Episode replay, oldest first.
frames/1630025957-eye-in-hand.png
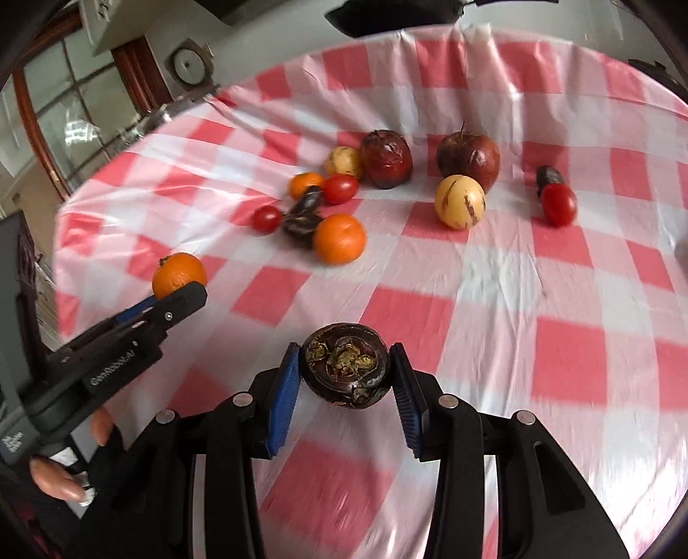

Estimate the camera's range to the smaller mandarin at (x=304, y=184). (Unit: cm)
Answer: 27.6 centimetres.
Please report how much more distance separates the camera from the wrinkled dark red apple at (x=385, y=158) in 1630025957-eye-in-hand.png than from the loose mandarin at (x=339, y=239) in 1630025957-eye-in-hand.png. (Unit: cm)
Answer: 5.1 centimetres.
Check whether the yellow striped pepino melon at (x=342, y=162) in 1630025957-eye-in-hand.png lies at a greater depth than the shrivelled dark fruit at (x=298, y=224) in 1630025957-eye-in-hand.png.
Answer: Yep.
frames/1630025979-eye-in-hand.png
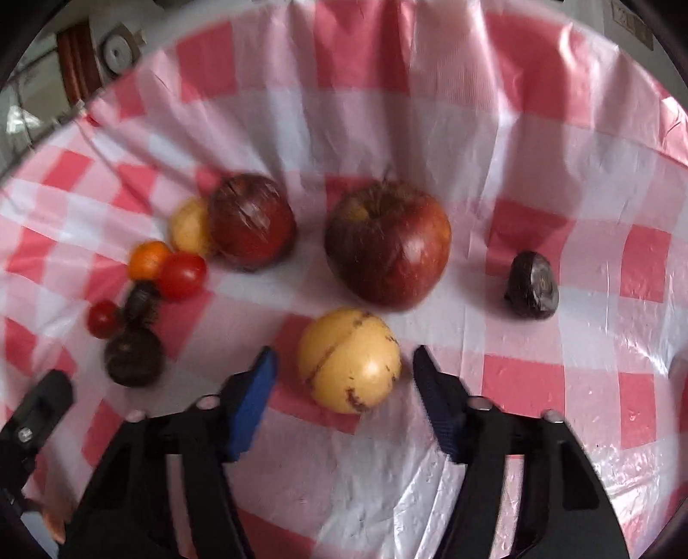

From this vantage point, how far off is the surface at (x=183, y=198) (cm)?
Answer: 18.9 centimetres.
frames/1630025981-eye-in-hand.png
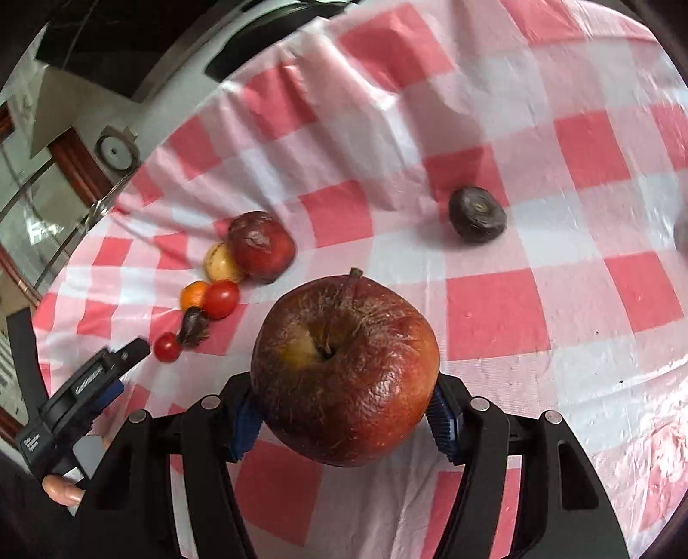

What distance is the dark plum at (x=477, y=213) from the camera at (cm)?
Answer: 14.9 centimetres.
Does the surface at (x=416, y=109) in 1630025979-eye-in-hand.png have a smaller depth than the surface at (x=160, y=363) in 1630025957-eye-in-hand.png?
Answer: Yep.
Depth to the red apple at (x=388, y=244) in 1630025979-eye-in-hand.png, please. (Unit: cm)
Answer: 10.8 centimetres.
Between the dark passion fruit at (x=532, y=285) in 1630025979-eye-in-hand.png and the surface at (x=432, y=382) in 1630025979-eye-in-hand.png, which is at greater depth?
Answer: The dark passion fruit at (x=532, y=285) in 1630025979-eye-in-hand.png.
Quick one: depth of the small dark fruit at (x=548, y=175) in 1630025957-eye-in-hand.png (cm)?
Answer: 18.2 centimetres.
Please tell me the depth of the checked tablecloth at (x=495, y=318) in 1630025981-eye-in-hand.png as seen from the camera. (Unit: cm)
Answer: 12.5 centimetres.
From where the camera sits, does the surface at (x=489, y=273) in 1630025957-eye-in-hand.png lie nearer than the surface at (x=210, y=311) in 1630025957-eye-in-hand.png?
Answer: Yep.
